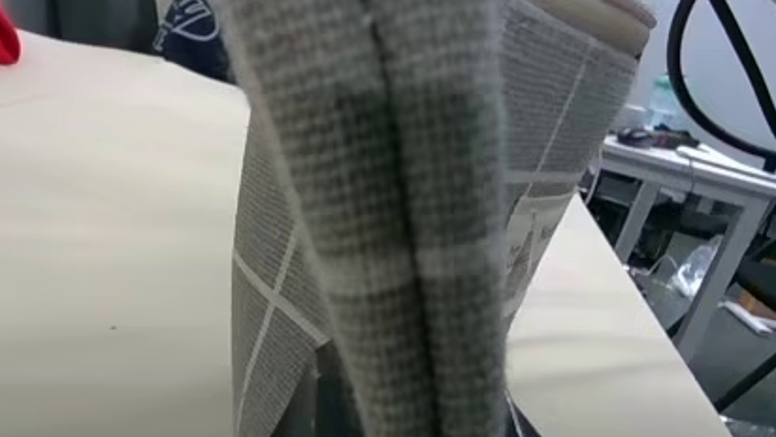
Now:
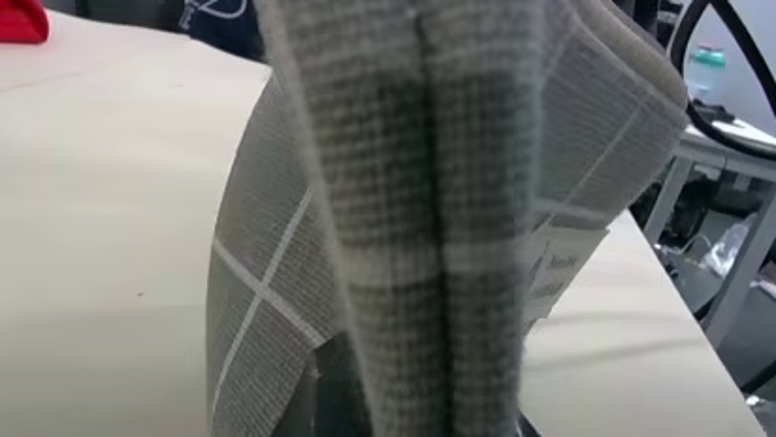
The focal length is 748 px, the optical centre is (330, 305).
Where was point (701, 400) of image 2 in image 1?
[677, 415]
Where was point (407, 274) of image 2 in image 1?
[381, 281]
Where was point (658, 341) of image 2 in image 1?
[632, 363]
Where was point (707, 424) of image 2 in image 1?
out of view
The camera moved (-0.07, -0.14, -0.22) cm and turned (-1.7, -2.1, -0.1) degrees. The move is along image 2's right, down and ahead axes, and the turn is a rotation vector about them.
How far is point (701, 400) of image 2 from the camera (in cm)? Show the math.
In image 1: (677, 415)
Lens distortion: small
With the camera's turn undone = (677, 415) rotated by (1.7, 2.1, 0.1) degrees = (709, 395)
Parallax in x = 709 - 701 = 8 px, too small to triangulate
Depth by eye ~ 29.9 cm
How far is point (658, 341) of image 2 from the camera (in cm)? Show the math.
In image 1: (632, 363)
Lens distortion: small
With the camera's turn undone = (632, 363) rotated by (1.7, 2.1, 0.1) degrees = (664, 342)
Parallax in x = 664 - 658 = 6 px, too small to triangulate
Depth by eye ~ 34.0 cm
